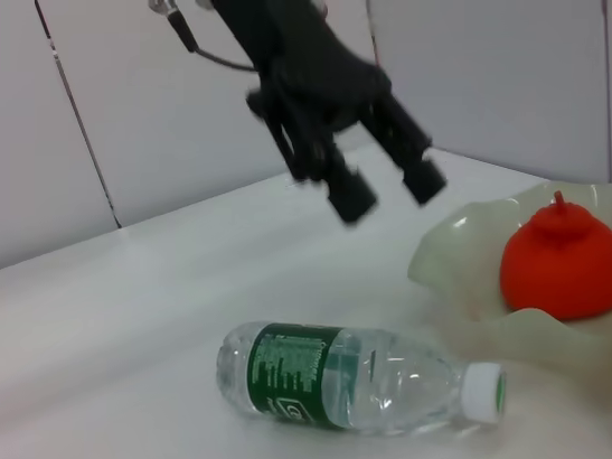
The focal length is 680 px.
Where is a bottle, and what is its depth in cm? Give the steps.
Pixel: (361, 380)
Edges: (217, 371), (503, 388)
Size in the image = √((503 − 217)² + (388 − 371)²) = 287 px
True size ≈ 18.0 cm
Depth = focal length × true size / size in the image = 680 × 18.0 / 287 = 42.6 cm
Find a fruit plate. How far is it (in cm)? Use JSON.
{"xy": [459, 254], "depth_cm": 52.9}
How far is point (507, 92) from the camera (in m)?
0.743
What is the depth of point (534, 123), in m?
0.723
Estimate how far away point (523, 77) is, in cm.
71.2
